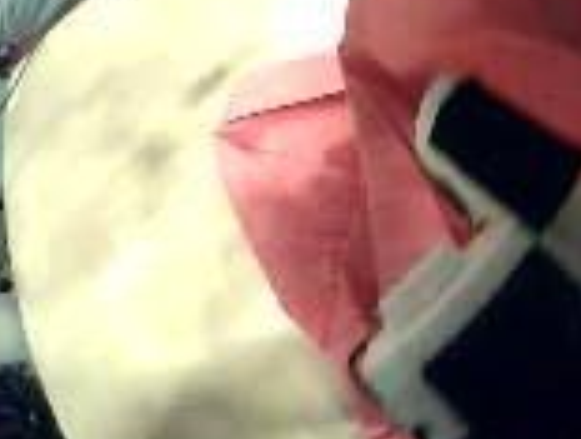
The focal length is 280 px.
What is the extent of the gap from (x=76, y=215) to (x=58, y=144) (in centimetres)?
10.1

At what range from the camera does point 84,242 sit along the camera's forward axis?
9.26 inches

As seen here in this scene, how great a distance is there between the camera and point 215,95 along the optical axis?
0.219m

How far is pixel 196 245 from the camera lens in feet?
0.687

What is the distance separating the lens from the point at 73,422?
223 mm

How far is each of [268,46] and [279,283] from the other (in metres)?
0.195

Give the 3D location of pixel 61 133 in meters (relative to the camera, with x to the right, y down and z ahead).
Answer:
(-0.267, -0.098, 0.260)

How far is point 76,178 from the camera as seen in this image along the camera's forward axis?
24.5cm

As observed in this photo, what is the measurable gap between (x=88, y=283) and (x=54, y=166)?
0.475ft

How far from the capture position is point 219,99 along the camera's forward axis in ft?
0.715

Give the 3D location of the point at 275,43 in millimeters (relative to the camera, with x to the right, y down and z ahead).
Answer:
(-12, -149, 213)

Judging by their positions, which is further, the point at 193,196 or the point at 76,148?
the point at 76,148

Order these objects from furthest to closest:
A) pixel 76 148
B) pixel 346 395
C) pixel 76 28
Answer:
1. pixel 76 28
2. pixel 76 148
3. pixel 346 395

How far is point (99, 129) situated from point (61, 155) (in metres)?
0.065

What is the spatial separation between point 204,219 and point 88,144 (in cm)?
16.8

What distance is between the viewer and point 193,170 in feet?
0.709

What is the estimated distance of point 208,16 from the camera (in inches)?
9.16

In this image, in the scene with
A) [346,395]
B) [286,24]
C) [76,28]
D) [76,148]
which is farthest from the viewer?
[76,28]

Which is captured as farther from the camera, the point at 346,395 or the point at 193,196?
the point at 193,196

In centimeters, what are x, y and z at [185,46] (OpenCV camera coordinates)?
(-10.1, -16.6, 23.3)

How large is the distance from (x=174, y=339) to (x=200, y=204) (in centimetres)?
11.1

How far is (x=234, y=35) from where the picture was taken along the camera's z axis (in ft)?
0.731
